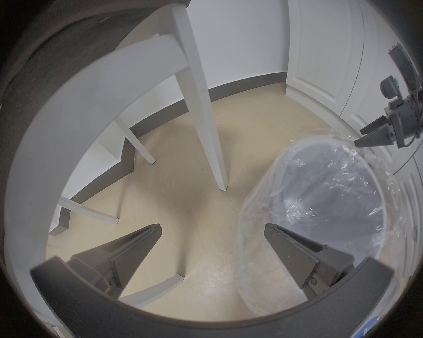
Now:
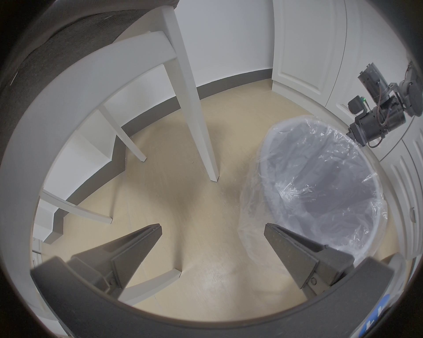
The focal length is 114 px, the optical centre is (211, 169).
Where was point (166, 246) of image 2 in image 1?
[170, 251]
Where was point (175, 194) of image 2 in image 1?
[183, 200]
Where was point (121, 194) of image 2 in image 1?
[129, 195]
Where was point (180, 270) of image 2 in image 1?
[182, 276]
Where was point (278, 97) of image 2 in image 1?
[291, 103]
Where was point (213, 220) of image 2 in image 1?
[219, 230]
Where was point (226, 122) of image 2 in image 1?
[237, 128]
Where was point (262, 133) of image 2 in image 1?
[274, 142]
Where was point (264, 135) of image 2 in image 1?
[276, 143]
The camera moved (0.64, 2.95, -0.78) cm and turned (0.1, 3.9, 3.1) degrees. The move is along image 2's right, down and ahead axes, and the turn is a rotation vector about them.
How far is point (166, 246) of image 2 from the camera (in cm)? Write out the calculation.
Same point in image 1: (170, 251)
Lens distortion: too large to triangulate
Depth by eye ≈ 30.5 cm
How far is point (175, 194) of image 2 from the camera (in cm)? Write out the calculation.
Same point in image 1: (183, 200)
Lens distortion: small
With the camera's turn undone = (183, 200) rotated by (-0.1, -3.9, -3.1) degrees = (176, 203)
Parallax in y = 203 - 194 = 9 px, too small to triangulate
Depth by eye ≈ 39.3 cm
